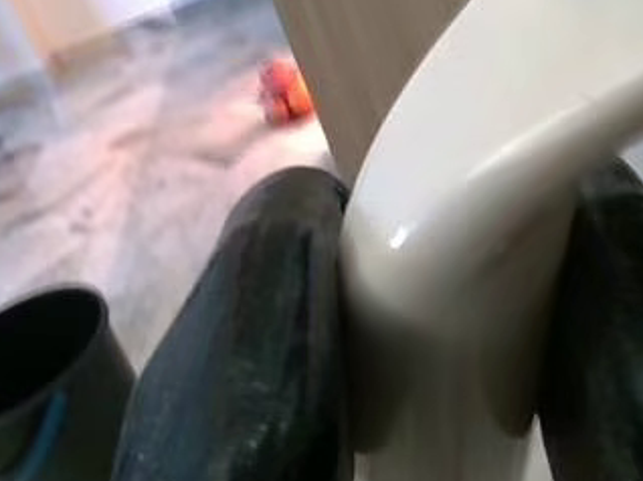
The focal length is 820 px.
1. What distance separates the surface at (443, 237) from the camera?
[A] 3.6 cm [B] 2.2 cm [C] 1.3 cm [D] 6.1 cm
[D]
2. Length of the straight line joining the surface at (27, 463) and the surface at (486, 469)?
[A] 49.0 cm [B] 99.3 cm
[B]
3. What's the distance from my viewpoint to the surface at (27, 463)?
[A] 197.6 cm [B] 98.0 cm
[B]
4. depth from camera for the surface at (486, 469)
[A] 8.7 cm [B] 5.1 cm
[A]
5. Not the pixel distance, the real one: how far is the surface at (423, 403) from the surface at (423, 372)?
0.5 cm
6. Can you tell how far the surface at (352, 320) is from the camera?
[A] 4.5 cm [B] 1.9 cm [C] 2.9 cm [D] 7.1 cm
[D]
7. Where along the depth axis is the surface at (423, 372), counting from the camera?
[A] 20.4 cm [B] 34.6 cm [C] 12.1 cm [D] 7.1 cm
[D]
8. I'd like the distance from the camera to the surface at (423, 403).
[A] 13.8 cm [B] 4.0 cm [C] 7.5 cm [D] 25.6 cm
[C]
